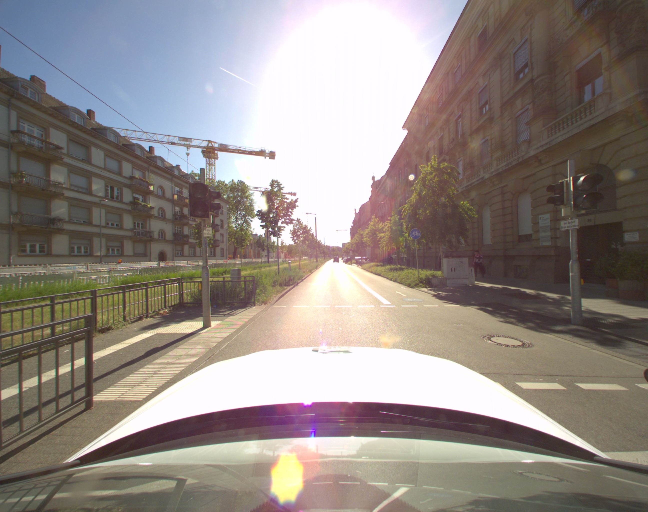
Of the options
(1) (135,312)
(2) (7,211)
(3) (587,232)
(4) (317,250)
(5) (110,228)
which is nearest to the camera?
(1) (135,312)

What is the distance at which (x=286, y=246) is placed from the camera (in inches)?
2580

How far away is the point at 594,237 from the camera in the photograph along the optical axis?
10215 millimetres

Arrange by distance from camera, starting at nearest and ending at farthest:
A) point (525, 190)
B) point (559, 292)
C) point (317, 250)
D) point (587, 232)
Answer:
point (559, 292) < point (587, 232) < point (525, 190) < point (317, 250)

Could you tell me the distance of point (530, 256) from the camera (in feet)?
42.9

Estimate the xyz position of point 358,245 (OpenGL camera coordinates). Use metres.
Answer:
(6.75, 1.91, -54.33)

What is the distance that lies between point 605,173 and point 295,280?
1423 centimetres

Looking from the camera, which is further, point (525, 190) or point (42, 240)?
point (42, 240)

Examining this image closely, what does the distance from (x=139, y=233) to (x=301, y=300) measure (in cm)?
3305

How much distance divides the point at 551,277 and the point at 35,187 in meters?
37.4

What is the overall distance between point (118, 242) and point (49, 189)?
322 inches

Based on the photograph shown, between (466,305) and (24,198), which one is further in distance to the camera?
(24,198)

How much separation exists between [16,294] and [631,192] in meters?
23.2

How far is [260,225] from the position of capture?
14.3 metres

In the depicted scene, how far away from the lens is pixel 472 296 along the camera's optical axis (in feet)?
30.0

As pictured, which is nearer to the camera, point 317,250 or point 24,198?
point 24,198

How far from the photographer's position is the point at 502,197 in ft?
48.5

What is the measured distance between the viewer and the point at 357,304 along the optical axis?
809 centimetres

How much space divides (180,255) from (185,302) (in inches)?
1484

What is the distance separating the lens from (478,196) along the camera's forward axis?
16.7 m

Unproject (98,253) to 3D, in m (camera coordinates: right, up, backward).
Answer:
(-24.52, 0.16, -25.88)

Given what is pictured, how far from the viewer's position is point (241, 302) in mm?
7984

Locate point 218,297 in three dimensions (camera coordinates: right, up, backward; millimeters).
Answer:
(-3666, -1427, -8101)
